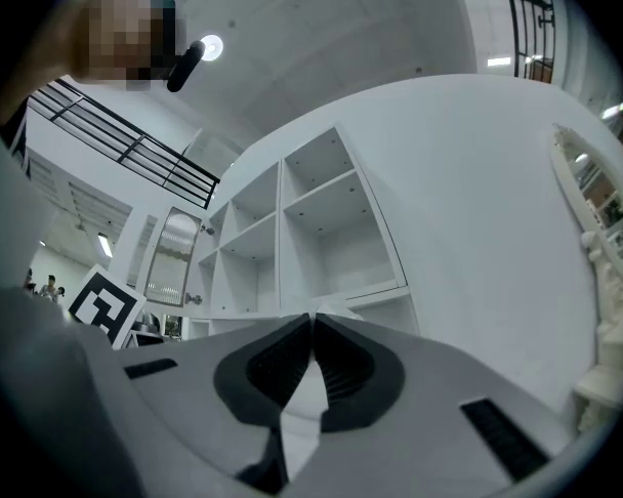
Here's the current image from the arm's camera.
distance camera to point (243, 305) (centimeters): 71
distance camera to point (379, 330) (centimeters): 8
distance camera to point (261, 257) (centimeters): 83
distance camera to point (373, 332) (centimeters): 8
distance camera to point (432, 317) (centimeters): 36
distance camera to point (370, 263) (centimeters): 53
